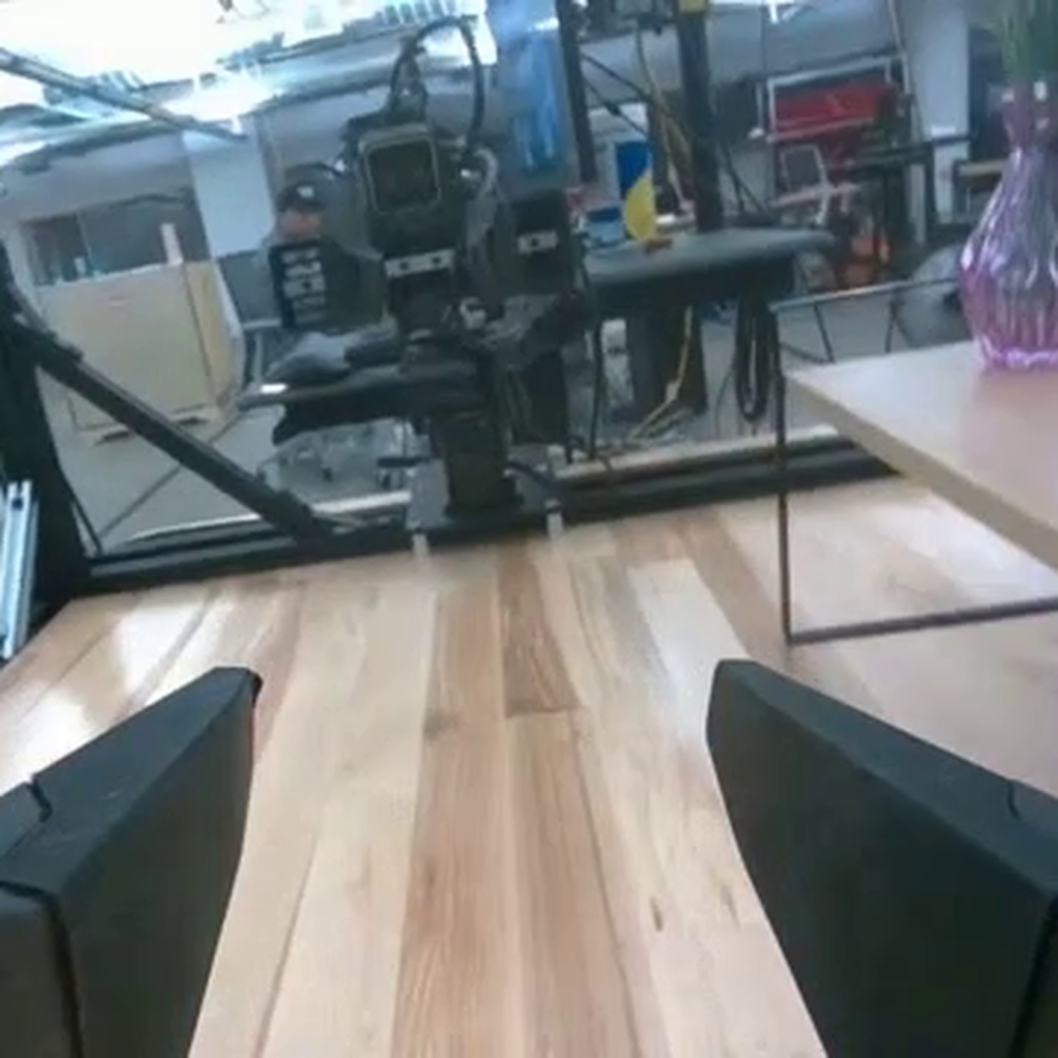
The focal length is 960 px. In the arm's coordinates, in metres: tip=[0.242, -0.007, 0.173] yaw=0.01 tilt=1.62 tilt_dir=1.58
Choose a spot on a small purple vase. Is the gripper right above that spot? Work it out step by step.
Small purple vase: pixel (1047, 248)
Where the gripper would land: below the picture
Offset right in the picture ≈ 0.252 m
Offset up in the picture ≈ 0.295 m
Picture right, in the arm's axes = (cos(yaw), sin(yaw)) = (cos(0.01), sin(0.01)) = (1.000, 0.010)
Picture up, in the arm's axes = (-sin(yaw), cos(yaw)) = (-0.010, 1.000)
Move = offset right * picture right + offset up * picture up = 0.252 * (1.000, 0.010) + 0.295 * (-0.010, 1.000) = (0.249, 0.298) m
Goal = tip + move = (0.242, -0.007) + (0.249, 0.298) = (0.491, 0.291) m
Length of the move = sqrt(0.249^2 + 0.298^2) = 0.388 m
Lined up (within 0.02 m)? 0.388 >= 0.02, so no
